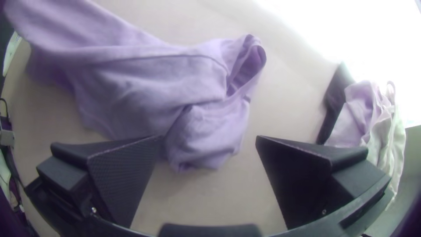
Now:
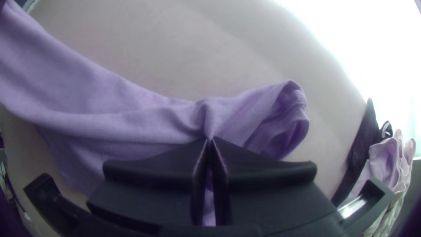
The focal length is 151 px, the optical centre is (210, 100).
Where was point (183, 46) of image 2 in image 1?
[176, 18]
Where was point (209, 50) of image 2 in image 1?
[193, 19]
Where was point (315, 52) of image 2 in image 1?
[276, 18]
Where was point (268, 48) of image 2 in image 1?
[235, 16]
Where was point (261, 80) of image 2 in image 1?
[229, 34]
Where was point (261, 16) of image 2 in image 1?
out of view
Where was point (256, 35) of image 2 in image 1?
[226, 9]
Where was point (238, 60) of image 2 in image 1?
[213, 24]
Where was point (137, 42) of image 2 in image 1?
[146, 18]
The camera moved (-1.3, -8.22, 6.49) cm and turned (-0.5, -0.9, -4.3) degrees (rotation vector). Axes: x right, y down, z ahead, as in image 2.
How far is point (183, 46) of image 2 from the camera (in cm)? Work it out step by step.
Same point in image 1: (176, 18)
Lens distortion: too large to triangulate
Depth by eye ≈ 15.1 cm
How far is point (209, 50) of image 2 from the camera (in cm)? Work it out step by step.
Same point in image 1: (193, 19)
Lens distortion: too large to triangulate
Depth by eye ≈ 15.4 cm
